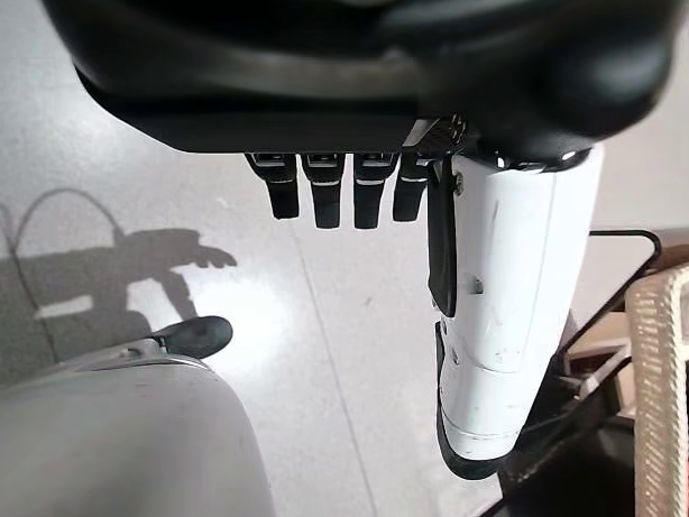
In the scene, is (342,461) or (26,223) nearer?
(26,223)

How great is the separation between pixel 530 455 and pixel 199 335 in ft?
3.221

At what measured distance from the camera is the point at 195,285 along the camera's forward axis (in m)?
0.637

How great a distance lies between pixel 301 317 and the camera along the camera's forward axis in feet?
2.354

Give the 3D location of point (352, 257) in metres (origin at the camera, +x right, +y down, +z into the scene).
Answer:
(0.018, -0.003, 0.774)

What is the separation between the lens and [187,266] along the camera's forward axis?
63.3 cm

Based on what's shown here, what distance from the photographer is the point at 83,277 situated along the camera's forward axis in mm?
573

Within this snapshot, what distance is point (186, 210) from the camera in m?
0.634

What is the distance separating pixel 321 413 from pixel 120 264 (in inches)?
17.80

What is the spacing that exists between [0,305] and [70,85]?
13.56 inches

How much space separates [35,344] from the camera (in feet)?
1.797

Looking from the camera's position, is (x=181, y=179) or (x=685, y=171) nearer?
(x=181, y=179)

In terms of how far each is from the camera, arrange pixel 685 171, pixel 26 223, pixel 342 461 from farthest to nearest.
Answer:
pixel 685 171, pixel 342 461, pixel 26 223

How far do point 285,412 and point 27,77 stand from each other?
68.3 cm

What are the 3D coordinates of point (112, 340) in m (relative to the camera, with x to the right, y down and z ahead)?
(-0.366, 0.129, 0.588)

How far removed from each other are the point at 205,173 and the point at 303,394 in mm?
450

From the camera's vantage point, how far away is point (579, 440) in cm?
108.0

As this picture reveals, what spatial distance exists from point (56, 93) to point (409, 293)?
2.405 ft

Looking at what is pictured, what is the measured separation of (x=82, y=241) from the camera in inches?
22.52

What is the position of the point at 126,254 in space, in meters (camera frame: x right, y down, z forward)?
(-0.352, -0.008, 0.596)

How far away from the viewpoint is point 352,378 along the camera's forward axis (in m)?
0.764

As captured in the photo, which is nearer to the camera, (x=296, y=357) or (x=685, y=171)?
(x=296, y=357)

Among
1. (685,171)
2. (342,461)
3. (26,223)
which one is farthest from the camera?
(685,171)
